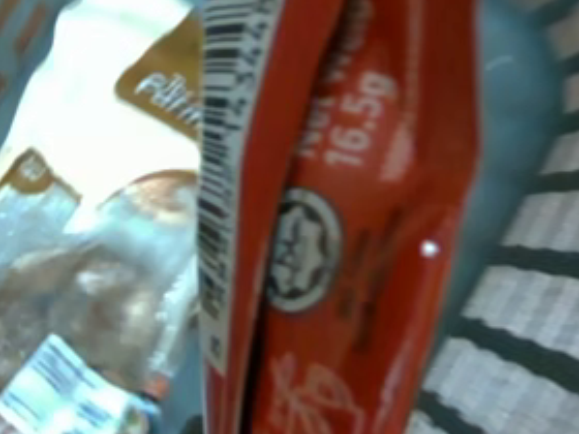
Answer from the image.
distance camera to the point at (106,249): 11.4 in
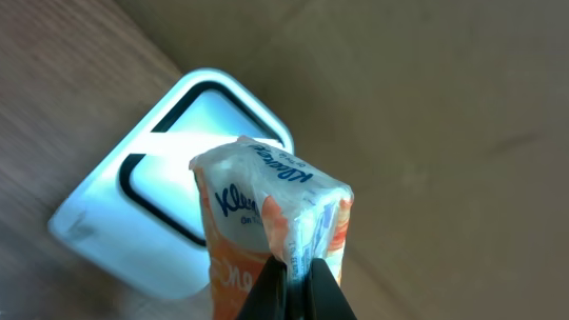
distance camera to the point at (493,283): 11.0 in
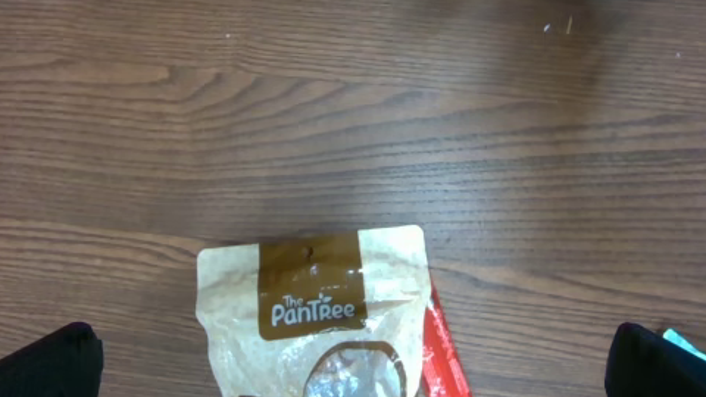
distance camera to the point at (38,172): 13.5 in
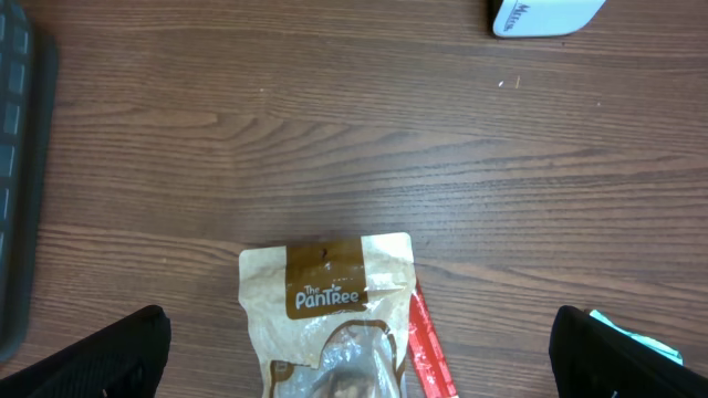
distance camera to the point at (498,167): 13.5 in
